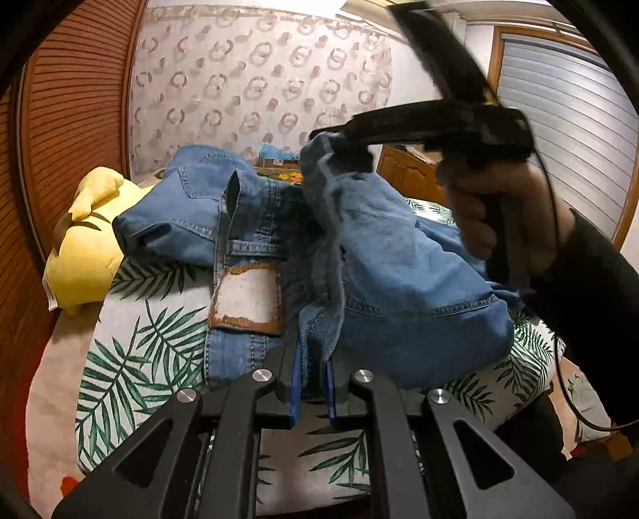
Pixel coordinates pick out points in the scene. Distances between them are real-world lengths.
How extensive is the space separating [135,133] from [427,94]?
2.627 metres

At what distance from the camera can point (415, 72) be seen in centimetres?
161.1

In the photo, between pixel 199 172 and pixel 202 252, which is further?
pixel 199 172

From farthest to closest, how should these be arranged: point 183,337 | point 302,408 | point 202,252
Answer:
point 202,252
point 183,337
point 302,408

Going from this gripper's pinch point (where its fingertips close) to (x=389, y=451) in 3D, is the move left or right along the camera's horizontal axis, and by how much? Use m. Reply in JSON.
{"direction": "right", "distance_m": 0.019}

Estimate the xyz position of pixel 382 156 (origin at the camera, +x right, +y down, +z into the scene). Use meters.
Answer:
(0.635, -1.045, 2.075)

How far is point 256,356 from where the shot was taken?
137 millimetres

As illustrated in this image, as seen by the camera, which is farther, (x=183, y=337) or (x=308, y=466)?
(x=183, y=337)

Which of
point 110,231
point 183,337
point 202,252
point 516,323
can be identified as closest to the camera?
point 183,337

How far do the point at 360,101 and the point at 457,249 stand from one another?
6.581ft

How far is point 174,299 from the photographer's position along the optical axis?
0.188 metres

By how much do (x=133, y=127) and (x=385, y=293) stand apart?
85.79 inches

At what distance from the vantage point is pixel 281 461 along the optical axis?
109 mm

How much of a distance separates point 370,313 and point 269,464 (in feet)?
0.353

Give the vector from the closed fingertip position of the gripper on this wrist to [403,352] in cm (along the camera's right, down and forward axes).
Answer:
(5.5, 1.7, 0.7)

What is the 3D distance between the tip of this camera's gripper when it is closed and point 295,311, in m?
0.038

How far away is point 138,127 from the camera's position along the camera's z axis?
1325 mm

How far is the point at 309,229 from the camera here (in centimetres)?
22.3

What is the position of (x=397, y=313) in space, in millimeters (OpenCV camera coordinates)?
(49, 27, 136)

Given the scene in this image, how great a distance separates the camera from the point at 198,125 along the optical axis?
1499 millimetres

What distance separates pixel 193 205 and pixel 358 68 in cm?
212.9

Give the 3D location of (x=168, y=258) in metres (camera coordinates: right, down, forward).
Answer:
(-0.127, -0.008, 0.189)

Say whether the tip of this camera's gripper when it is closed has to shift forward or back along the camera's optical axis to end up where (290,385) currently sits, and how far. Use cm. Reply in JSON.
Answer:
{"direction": "back", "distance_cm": 5.6}

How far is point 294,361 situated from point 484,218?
134 millimetres

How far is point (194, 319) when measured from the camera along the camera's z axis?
0.178m

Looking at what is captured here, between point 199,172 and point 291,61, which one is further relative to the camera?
point 291,61

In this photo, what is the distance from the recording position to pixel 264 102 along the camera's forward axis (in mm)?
1554
